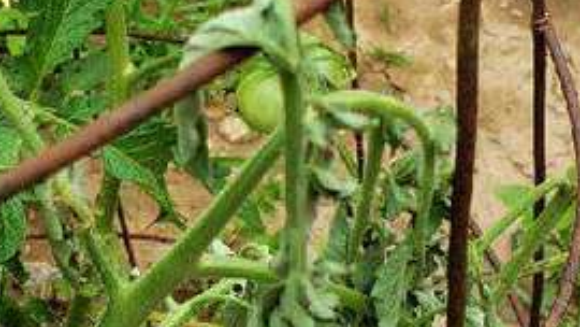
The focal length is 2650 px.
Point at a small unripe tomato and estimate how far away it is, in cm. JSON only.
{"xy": [269, 84], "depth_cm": 98.6}
